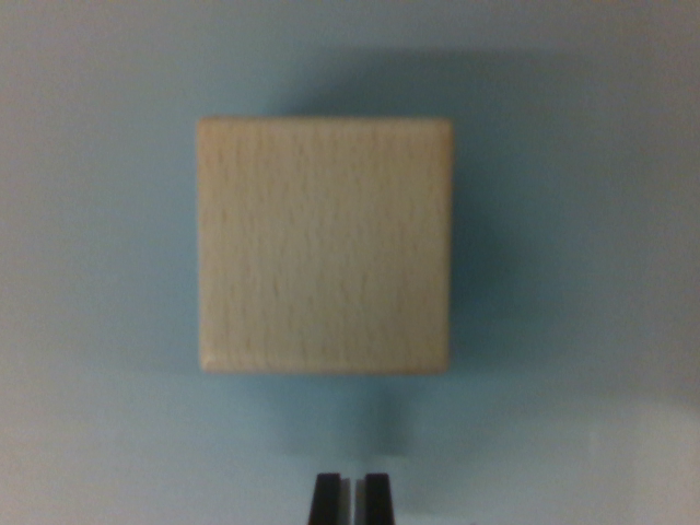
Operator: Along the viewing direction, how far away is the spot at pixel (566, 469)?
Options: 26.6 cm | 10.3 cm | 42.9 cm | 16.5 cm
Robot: 16.5 cm
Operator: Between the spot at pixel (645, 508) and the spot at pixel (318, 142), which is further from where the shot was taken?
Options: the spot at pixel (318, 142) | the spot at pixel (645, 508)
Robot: the spot at pixel (645, 508)
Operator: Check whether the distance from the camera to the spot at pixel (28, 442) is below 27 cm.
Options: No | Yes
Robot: Yes
